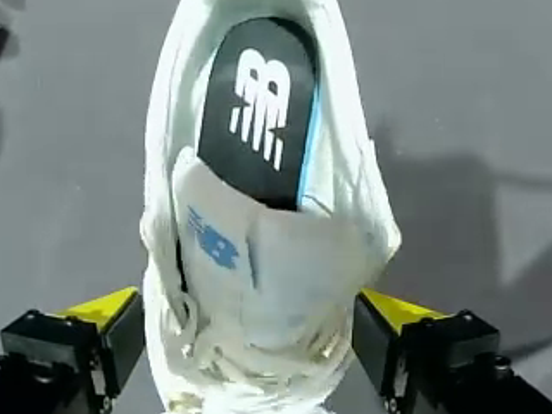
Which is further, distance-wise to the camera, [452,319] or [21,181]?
[21,181]

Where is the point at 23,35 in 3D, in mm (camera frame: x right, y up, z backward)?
(-194, 125, -207)

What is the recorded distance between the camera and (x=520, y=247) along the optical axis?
0.233 meters

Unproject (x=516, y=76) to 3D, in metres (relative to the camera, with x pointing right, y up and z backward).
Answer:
(0.190, 0.095, -0.227)

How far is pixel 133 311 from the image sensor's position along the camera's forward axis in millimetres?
93

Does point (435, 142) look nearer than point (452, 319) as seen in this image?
No

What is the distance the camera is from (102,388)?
7.2 cm

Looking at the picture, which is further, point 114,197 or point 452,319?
point 114,197

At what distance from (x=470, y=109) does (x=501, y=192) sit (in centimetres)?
6.4

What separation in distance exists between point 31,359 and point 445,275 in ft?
0.783

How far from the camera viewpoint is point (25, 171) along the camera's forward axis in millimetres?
213

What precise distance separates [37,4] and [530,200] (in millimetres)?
412

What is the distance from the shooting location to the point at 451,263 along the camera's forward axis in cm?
23.0

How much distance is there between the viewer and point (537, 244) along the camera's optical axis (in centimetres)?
23.3

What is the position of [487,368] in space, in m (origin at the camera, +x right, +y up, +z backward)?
(0.045, -0.036, -0.064)

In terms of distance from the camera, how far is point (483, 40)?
0.224m

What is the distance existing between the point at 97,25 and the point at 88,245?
0.153 m

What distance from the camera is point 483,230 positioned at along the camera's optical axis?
0.230 meters

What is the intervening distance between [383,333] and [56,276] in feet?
0.729

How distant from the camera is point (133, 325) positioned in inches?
3.65

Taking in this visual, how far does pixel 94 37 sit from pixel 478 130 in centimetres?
27.9
